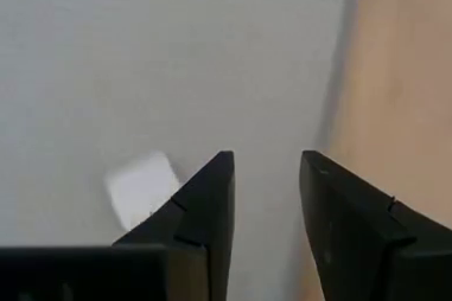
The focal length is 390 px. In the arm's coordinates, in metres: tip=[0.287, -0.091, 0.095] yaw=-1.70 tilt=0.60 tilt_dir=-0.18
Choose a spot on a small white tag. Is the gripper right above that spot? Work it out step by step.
Small white tag: at (142, 185)
Where the gripper would land: (241, 189)
Gap right in the image ≈ -0.054 m
Gap up in the image ≈ 0.002 m
Image right, in the arm's axes = (cos(yaw), sin(yaw)) = (cos(-1.70), sin(-1.70)) = (-0.129, -0.992)
Image up, in the arm's axes = (-sin(yaw), cos(yaw)) = (0.992, -0.129)
Move = gap right * image right + gap up * image up = -0.054 * (-0.129, -0.992) + 0.002 * (0.992, -0.129) = (0.009, 0.053) m
New position = tip + move = (0.287, -0.091) + (0.009, 0.053) = (0.296, -0.038) m
Distance to move = sqrt(0.009^2 + 0.053^2) = 0.054 m
Lined up (within 0.02 m)? 0.054 >= 0.02, so no
